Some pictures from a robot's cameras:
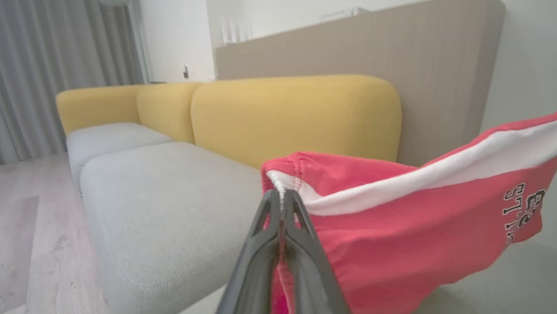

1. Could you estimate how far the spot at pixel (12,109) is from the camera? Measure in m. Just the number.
2.41
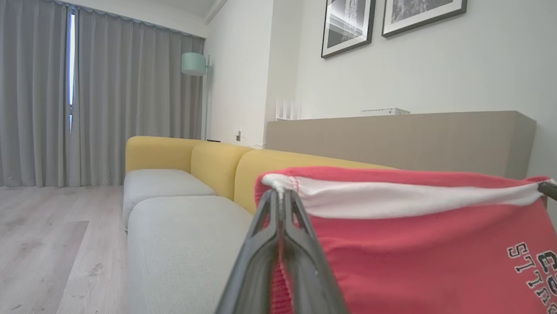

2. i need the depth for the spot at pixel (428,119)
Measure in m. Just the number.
0.93
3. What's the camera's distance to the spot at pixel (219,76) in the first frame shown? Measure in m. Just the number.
1.78
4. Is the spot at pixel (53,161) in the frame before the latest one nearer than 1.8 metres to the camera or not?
no
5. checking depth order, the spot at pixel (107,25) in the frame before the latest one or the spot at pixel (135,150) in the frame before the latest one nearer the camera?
spot at pixel (135,150) in the frame before the latest one
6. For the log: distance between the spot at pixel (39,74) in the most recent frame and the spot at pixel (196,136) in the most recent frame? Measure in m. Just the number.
1.80
